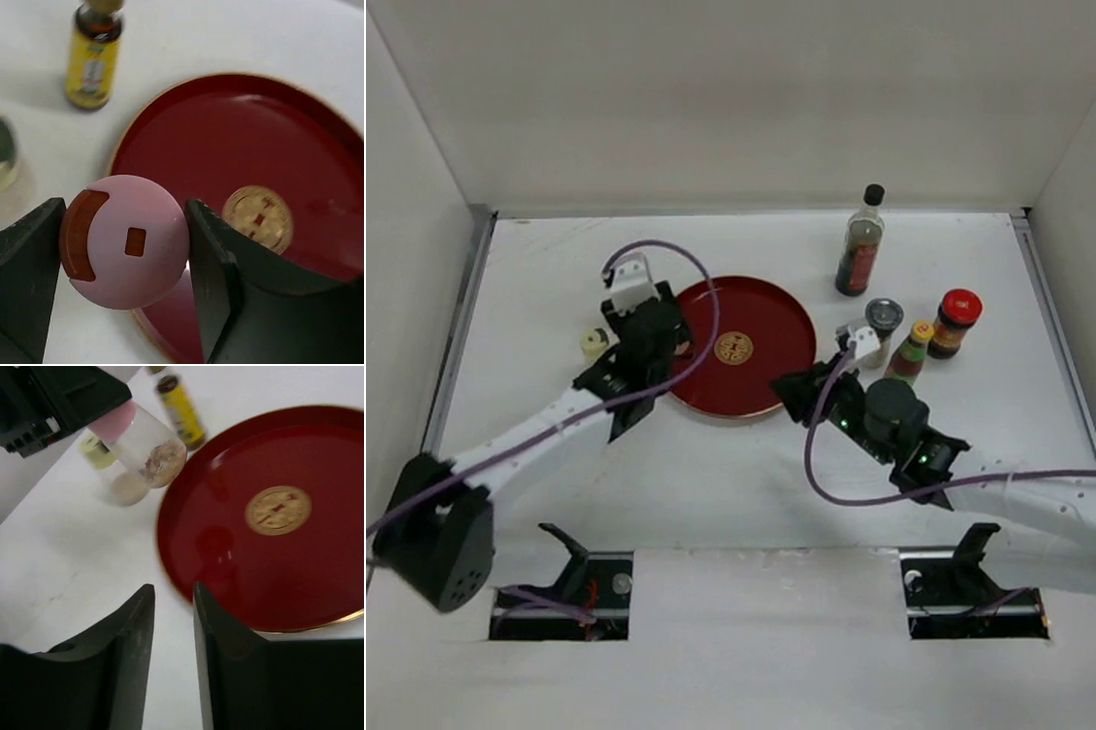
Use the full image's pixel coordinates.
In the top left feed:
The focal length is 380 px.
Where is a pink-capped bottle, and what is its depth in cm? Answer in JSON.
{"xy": [142, 267], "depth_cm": 13.1}
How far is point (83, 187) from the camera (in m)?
0.34
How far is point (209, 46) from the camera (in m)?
0.42
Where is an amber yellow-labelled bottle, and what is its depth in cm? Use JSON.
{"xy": [96, 43], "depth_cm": 27.4}
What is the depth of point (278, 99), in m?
0.41
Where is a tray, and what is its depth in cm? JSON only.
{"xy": [270, 145], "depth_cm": 38.9}
